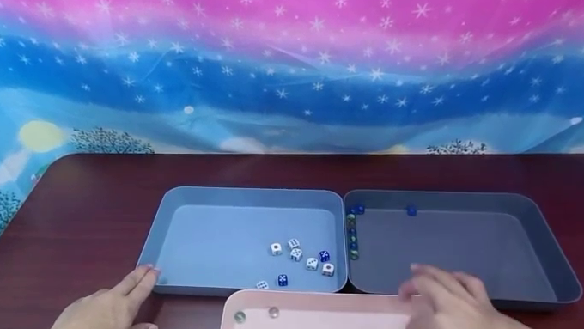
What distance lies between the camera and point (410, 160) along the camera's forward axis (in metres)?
0.782

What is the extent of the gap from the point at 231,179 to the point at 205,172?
53 mm

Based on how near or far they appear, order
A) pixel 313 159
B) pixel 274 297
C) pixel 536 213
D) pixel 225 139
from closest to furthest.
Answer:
pixel 274 297, pixel 536 213, pixel 225 139, pixel 313 159

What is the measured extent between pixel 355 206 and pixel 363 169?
0.574 feet

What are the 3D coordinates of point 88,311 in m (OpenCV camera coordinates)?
(-0.207, 0.166, 0.392)

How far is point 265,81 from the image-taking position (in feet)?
1.890

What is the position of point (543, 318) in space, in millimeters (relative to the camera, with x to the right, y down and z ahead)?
(314, 215, 517)

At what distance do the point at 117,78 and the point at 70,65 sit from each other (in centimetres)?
6.7

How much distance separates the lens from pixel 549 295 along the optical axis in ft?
1.702

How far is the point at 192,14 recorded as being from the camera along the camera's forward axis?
52.4cm

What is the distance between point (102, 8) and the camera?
504mm

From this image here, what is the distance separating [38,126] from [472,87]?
0.715 metres

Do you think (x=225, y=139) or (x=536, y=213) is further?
(x=225, y=139)

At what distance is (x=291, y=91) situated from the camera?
0.587 metres

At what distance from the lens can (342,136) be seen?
0.686m

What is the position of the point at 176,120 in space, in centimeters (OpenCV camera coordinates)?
(-18.6, -7.8, 64.2)

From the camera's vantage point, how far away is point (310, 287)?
52.1 centimetres

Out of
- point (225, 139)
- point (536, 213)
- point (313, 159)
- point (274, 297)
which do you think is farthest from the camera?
point (313, 159)

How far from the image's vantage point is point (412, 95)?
0.589 m

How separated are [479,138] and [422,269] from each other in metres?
0.403

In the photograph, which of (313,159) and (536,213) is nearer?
(536,213)

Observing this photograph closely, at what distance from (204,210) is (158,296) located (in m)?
0.145
